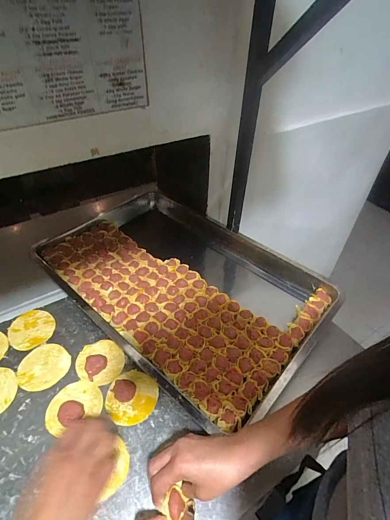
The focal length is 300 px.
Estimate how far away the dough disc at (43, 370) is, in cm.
52.4
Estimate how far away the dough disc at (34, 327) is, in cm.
57.8
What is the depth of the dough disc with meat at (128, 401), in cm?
48.3
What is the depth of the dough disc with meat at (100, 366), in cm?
52.4
